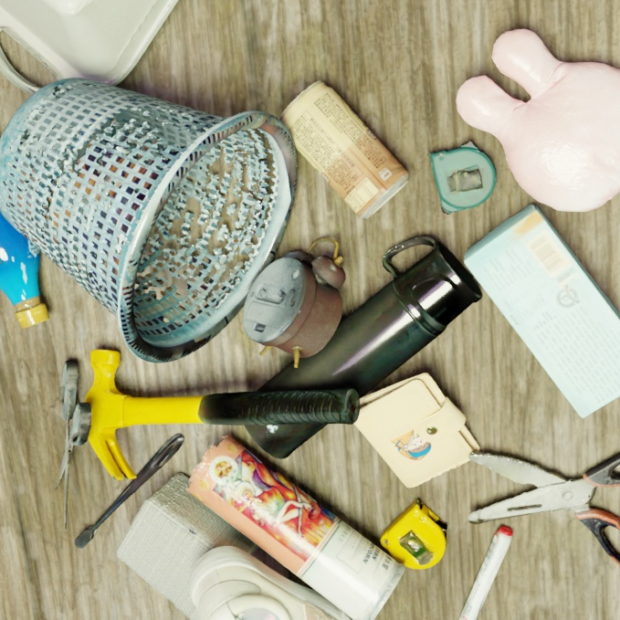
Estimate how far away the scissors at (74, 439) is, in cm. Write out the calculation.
Edge pixels: (72, 358), (66, 525)
Actual span across the view ≈ 17.1 cm
Span in the image = √((72 - 66)² + (525 - 358)²) = 167 px
Focal length ≈ 840 px
Distance = focal length × actual span / span in the image = 840 × 17.1 / 167 = 86.0 cm
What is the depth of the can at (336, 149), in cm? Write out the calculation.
Edge pixels: (294, 97), (389, 200)
Actual span across the view ≈ 12.2 cm
Span in the image = √((389 - 294)² + (200 - 97)²) = 140 px
Distance = focal length × actual span / span in the image = 840 × 12.2 / 140 = 73.2 cm
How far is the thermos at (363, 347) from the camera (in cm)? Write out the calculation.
Edge pixels: (251, 437), (454, 256)
Actual span across the view ≈ 25.1 cm
Span in the image = √((454 - 251)² + (437 - 256)²) = 272 px
Distance = focal length × actual span / span in the image = 840 × 25.1 / 272 = 77.5 cm
